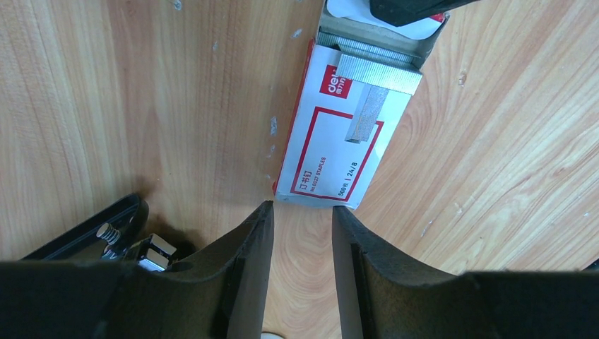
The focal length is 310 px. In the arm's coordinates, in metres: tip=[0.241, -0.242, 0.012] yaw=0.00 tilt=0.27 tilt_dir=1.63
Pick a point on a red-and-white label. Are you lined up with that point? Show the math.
Red-and-white label: pixel (335, 86)
Spot straight below the gripper: (302, 200)
Offset right in the picture ≈ 0.011 m
Offset up in the picture ≈ 0.064 m
Picture right, in the arm's axes = (cos(yaw), sin(yaw)) = (cos(0.00), sin(0.00)) = (1.000, 0.000)
Picture up, in the arm's axes = (-sin(yaw), cos(yaw)) = (0.000, 1.000)
Move = offset right * picture right + offset up * picture up = 0.011 * (1.000, 0.000) + 0.064 * (0.000, 1.000) = (0.011, 0.064) m
New position = tip + move = (0.241, -0.242) + (0.011, 0.064) = (0.252, -0.178) m
Length of the move = sqrt(0.011^2 + 0.064^2) = 0.065 m
Lined up (within 0.02 m)? 0.065 >= 0.02, so no
